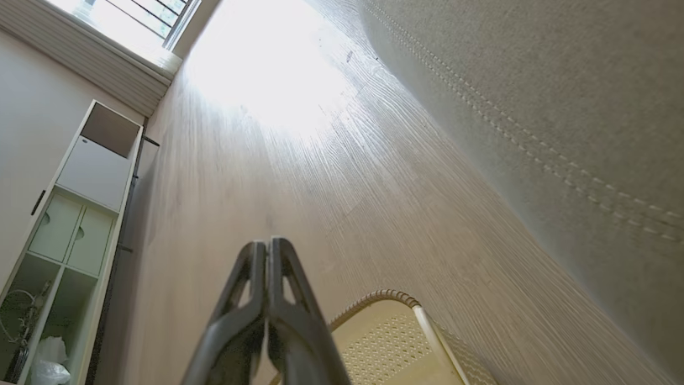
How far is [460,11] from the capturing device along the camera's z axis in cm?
28.1

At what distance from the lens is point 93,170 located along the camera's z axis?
6.109 feet

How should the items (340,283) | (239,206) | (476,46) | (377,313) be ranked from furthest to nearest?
(239,206) → (340,283) → (377,313) → (476,46)

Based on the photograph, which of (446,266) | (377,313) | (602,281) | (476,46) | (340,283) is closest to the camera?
(602,281)

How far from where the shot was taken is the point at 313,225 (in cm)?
92.9

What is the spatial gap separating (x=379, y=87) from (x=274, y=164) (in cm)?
39.7

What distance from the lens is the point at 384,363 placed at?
0.56 meters

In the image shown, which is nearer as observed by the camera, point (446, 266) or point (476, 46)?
point (476, 46)

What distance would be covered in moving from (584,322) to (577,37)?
387 mm

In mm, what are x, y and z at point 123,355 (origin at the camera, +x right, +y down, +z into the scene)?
(-805, 612, 1451)

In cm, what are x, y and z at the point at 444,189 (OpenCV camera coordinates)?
(16.0, -0.5, 71.5)

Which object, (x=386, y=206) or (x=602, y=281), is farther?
(x=386, y=206)

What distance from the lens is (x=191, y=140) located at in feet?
6.62

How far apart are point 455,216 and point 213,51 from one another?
2.30 metres

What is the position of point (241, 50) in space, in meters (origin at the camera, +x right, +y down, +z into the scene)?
(-0.494, -0.704, 2.017)

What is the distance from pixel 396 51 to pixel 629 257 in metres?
0.24

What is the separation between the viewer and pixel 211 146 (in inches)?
68.16

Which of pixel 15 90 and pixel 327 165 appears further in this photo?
pixel 15 90

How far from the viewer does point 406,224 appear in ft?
2.43

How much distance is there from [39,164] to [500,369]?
2.44 m

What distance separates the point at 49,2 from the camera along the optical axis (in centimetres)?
261.2

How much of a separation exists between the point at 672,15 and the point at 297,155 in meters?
0.98

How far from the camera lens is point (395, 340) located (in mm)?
533
